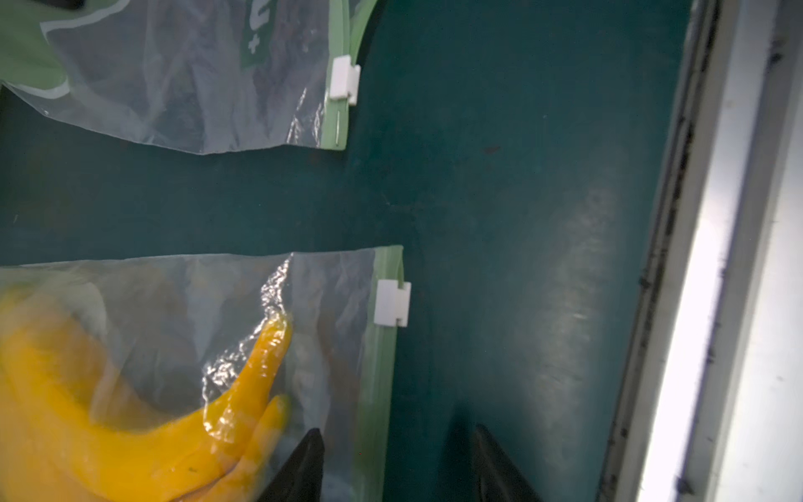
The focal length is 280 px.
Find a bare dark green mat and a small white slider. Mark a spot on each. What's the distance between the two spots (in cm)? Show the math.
Bare dark green mat: pixel (499, 217), depth ≈ 11.1 cm
Small white slider: pixel (392, 302), depth ≈ 11.6 cm
Difference across the image ≈ 5.3 cm
Depth difference = 11.6 − 11.1 = 0.5 cm
Total distance = √(difference across the image² + depth difference²) = √(5.3² + 0.5²) = 5.3 cm
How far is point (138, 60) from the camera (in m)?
0.159
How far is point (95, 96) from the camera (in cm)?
16.3
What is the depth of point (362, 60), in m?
0.131
